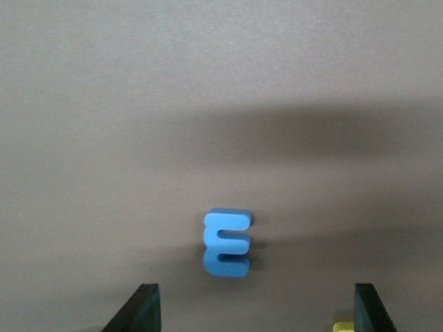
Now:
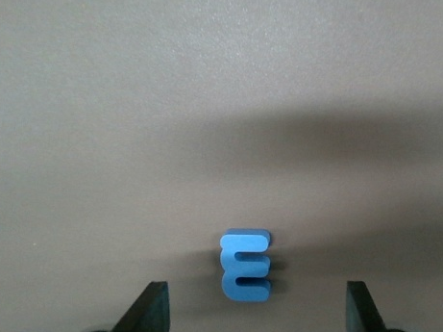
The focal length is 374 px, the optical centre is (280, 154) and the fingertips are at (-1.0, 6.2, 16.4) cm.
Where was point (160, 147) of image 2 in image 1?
[151, 127]
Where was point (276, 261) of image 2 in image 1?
[256, 240]
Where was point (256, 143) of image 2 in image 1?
[243, 129]
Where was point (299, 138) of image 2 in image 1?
[284, 126]
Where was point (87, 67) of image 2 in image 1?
[82, 45]
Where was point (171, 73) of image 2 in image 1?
[165, 57]
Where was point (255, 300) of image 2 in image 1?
[234, 276]
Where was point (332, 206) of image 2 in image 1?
[312, 191]
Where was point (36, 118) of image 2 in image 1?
[27, 92]
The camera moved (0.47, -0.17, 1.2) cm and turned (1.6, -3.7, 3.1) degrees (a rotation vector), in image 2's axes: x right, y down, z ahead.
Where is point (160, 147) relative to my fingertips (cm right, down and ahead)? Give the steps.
Same point in image 1: (151, 127)
Lens distortion: small
With the camera's turn undone = (151, 127) rotated by (-1.6, 3.7, -3.1) degrees = (177, 144)
Parallax in x = 177 - 160 = 17 px
Pixels from centre = 177 - 280 = -103 px
Depth = (focal length * move right - pixels from centre * move ahead) / parallax = (374 * 0.47 - (-103) * 1.2) / 17 = (175.78 - (-123.6)) / 17 = 299.38 / 17 = 17.6 cm
Right of the camera = (x - centre x) * depth / focal length = (160 - 280) * 17.6 / 374 = -5.6 cm
Down from the camera = (y - centre y) * depth / focal length = (147 - 154) * 17.6 / 374 = -0.3 cm
From the fingertips = (right, down, depth) - fingertips = (-5.6, -0.3, 17.6) - (-1.0, 6.2, 16.4) = (-4.6, -6.5, 1.2) cm
Is that point where the fingertips would close? no
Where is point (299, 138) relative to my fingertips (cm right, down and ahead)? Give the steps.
Same point in image 1: (284, 126)
Lens distortion: small
With the camera's turn undone = (284, 126) rotated by (-1.6, 3.7, -3.1) degrees = (307, 136)
Parallax in x = 307 - 299 = 8 px, too small to triangulate
Estimated depth ≈ 17.8 cm
Right of the camera = (x - centre x) * depth / focal length = (299 - 280) * 17.8 / 374 = 0.9 cm
Down from the camera = (y - centre y) * depth / focal length = (138 - 154) * 17.8 / 374 = -0.8 cm
From the fingertips = (right, down, depth) - fingertips = (0.9, -0.8, 17.8) - (-1.0, 6.2, 16.4) = (1.9, -7.0, 1.4) cm
Is that point where the fingertips would close? no
